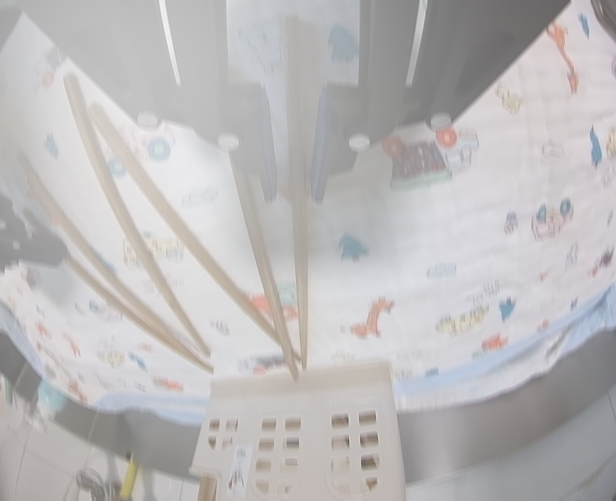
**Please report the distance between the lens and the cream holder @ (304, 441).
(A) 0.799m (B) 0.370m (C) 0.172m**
C

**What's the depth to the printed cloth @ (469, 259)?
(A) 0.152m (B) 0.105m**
A

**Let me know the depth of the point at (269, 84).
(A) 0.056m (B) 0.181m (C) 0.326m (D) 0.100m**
D

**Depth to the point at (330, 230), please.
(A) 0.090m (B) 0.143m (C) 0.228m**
B

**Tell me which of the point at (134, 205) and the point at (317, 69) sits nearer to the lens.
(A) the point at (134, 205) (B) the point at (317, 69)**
B

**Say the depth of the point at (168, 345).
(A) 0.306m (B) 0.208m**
B

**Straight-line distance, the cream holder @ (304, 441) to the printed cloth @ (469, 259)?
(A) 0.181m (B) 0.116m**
A

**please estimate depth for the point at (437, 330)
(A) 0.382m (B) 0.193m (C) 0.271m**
B

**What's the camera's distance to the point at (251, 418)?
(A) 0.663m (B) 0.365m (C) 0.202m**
C

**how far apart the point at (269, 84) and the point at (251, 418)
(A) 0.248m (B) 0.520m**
A

